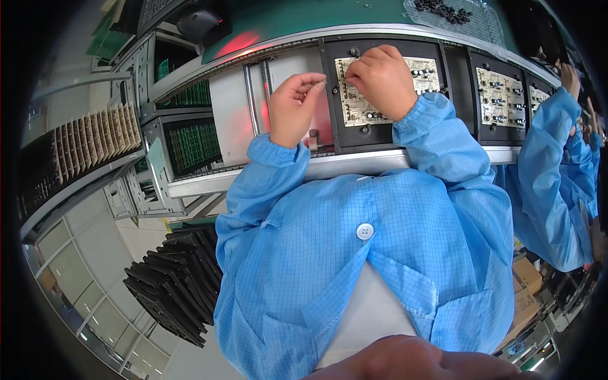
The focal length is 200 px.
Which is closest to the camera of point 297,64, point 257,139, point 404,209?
point 404,209

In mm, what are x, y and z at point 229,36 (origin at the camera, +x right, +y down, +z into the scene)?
(-184, -333, 288)

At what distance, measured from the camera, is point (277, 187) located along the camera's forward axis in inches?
13.63

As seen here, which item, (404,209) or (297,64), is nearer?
(404,209)

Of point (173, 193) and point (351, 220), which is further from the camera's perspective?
point (173, 193)

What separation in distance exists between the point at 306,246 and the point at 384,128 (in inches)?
10.34

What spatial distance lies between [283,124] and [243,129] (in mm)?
233

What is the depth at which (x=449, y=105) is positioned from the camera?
232 millimetres

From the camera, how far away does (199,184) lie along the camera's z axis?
42.8 cm

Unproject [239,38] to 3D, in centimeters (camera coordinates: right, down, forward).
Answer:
(-15.7, -31.8, 28.8)

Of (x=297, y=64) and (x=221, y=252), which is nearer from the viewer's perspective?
(x=221, y=252)

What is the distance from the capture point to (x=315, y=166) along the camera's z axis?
1.226 feet

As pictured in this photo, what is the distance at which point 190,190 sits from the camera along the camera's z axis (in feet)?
1.425

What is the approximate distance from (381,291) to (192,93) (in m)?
0.816

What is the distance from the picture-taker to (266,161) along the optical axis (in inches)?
11.69

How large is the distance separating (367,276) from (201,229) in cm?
58.7

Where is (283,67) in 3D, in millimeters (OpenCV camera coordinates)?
(-80, -309, 412)

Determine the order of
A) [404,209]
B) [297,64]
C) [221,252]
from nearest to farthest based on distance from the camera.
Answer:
[404,209]
[221,252]
[297,64]

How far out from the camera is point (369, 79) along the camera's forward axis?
238 mm

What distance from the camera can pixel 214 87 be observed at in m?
0.430

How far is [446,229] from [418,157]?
15.8 cm

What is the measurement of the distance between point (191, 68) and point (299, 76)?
0.911ft

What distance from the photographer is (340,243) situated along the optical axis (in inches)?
8.33
